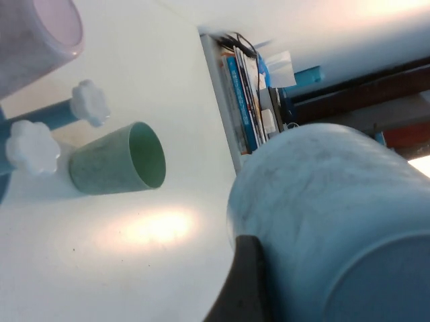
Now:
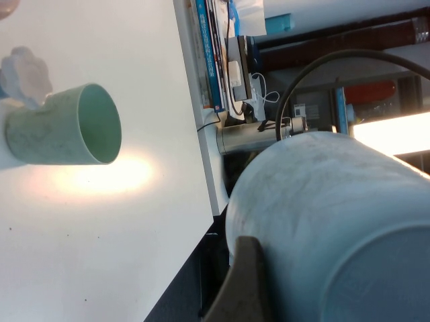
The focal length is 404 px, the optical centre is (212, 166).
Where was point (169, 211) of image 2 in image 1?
[213, 249]
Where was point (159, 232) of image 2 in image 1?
[205, 268]
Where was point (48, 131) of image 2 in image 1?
[105, 162]
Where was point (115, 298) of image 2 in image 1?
out of view
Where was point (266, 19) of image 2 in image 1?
[296, 73]
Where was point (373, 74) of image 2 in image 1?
[411, 117]
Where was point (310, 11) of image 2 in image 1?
[339, 62]
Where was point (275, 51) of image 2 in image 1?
[310, 103]
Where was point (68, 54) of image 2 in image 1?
[118, 107]
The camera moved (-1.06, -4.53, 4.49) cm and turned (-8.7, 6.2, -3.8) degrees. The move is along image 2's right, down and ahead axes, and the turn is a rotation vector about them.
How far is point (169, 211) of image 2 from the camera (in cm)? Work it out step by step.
Same point in image 1: (213, 249)
Lens distortion: small
Without the rotation = (213, 249) rotated by (8.7, -6.2, 3.8) degrees = (166, 185)
Disparity in y = 185 - 211 = -26 px
Pixels from centre = 185 - 166 = 19 px
Depth = (focal length * move down - pixels from centre * move ahead) / disparity = (404 * (-4.53) - 19 * 4.49) / (-26) = (-1830.12 - 85.31) / (-26) = -1915.43 / (-26) = 73.7 cm
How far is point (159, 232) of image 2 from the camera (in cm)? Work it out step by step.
Same point in image 1: (205, 268)
Lens distortion: small
Without the rotation = (205, 268) rotated by (8.7, -6.2, 3.8) degrees = (157, 203)
Disparity in y = 203 - 232 = -29 px
Pixels from centre = 203 - 166 = 37 px
Depth = (focal length * move down - pixels from centre * move ahead) / disparity = (404 * (-4.53) - 37 * 4.49) / (-29) = (-1830.12 - 166.13) / (-29) = -1996.25 / (-29) = 68.8 cm
